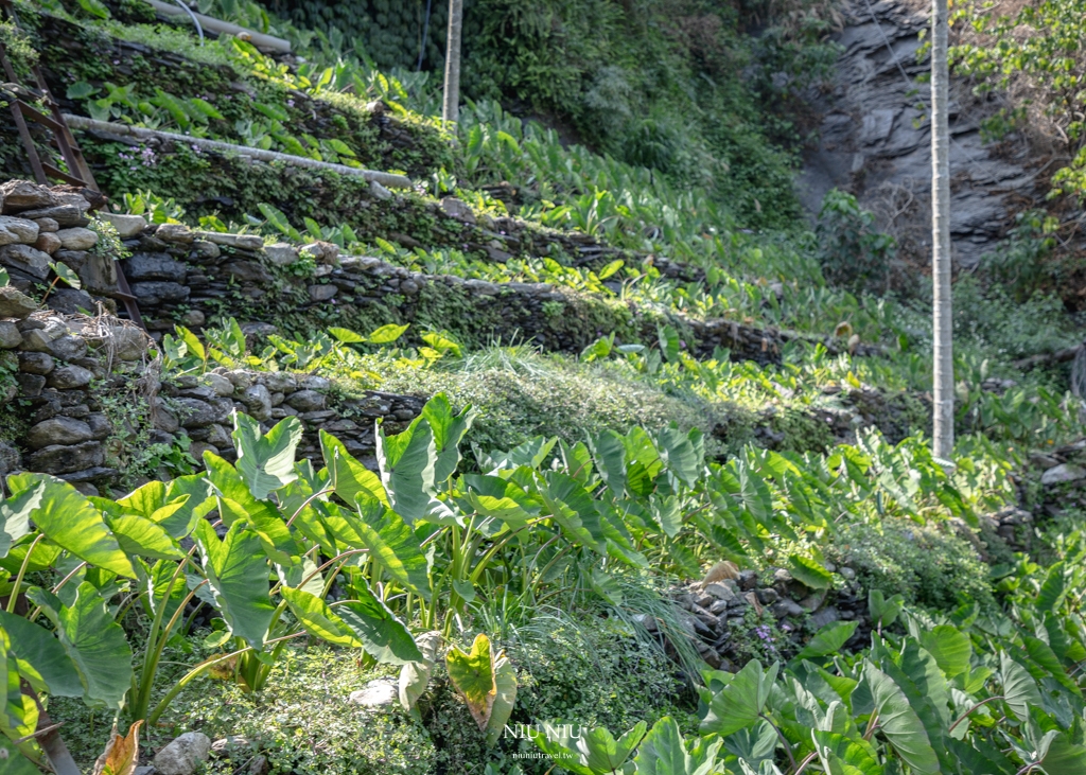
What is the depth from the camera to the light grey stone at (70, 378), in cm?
291.8
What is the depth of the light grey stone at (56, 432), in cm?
286.5
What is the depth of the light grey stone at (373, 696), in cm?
233.4
